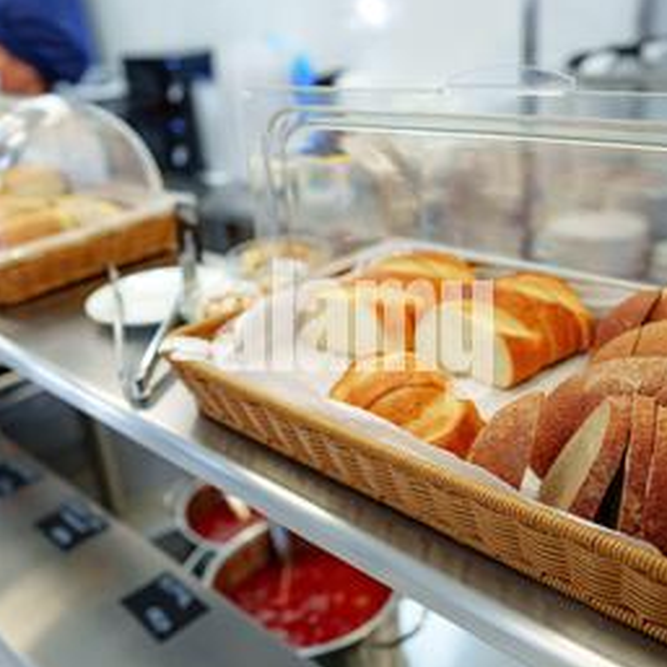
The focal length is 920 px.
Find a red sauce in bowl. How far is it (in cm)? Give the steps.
Position in the image: (310, 598)
Edges: (224, 593), (388, 600)
Span in pixels = √((388 − 224)² + (600 − 593)²) = 164 px
Physical span ≈ 21.7 cm
Depth = focal length × physical span ÷ span in pixels = 920 × 21.7 ÷ 164 = 121.7 cm
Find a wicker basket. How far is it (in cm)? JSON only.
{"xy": [554, 533], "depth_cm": 54.2}
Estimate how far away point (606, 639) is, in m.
0.54
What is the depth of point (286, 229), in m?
0.96
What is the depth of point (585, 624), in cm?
55.0
